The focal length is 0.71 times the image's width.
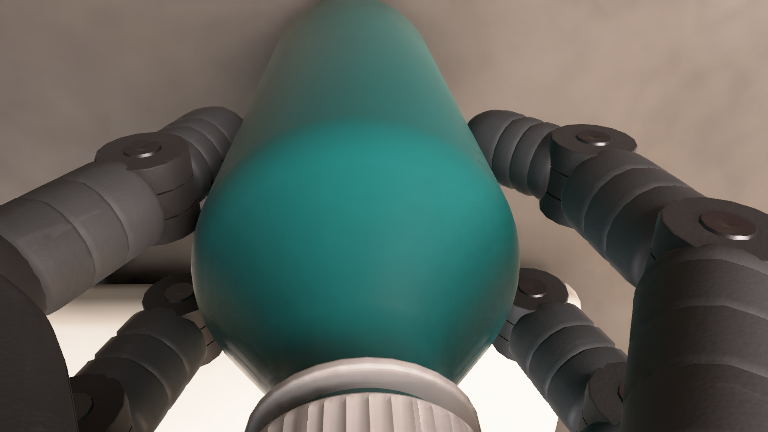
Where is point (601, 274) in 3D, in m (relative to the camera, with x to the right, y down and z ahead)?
(0.104, 0.028, 0.262)

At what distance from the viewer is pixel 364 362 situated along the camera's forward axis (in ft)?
0.204

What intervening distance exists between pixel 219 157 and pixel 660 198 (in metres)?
0.081

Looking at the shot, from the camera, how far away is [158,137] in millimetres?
105

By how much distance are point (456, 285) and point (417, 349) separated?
0.042 feet

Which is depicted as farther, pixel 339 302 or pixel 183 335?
pixel 183 335

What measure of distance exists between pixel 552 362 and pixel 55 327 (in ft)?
0.669

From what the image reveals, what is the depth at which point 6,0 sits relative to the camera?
195 mm

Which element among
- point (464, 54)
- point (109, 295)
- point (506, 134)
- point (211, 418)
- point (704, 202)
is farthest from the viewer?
point (211, 418)

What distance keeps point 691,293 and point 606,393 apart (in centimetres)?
4.0

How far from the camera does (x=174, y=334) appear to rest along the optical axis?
11.4 cm

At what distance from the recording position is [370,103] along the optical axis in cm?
9.3

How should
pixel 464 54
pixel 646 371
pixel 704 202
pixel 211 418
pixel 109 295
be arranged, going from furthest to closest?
pixel 211 418 > pixel 109 295 > pixel 464 54 > pixel 704 202 > pixel 646 371

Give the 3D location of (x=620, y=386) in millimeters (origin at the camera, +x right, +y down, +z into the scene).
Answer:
(43, 31, 99)

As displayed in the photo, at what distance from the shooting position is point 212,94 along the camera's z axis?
21.4cm

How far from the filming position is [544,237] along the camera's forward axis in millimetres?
251

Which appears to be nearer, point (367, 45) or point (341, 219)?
point (341, 219)

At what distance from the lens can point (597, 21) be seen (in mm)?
202

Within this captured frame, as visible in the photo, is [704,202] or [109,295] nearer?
[704,202]

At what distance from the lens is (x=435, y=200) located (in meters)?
0.082

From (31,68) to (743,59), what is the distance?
0.271 m

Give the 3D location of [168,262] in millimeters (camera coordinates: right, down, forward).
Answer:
(-100, 22, 254)

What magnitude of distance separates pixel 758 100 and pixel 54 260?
24.7 cm
